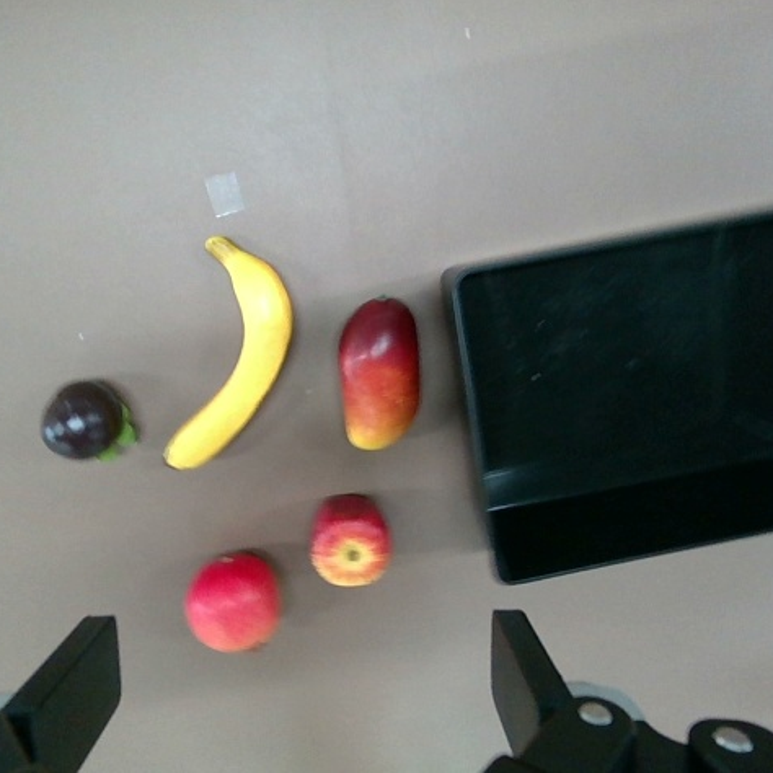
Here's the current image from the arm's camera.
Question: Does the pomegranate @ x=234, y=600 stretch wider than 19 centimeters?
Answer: no

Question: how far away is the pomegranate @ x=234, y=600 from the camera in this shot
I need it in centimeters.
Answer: 50.9 centimeters

